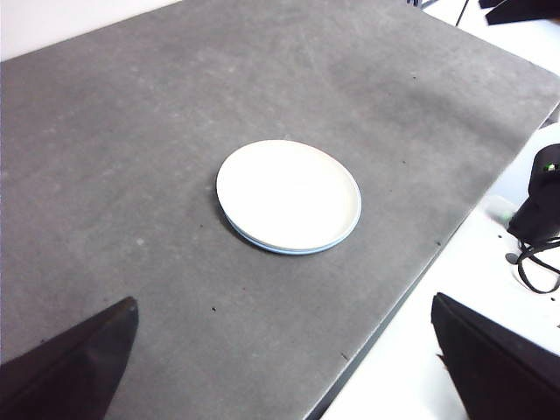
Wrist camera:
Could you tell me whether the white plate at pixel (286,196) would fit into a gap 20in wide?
Yep
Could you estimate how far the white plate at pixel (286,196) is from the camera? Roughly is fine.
That's 0.58m.
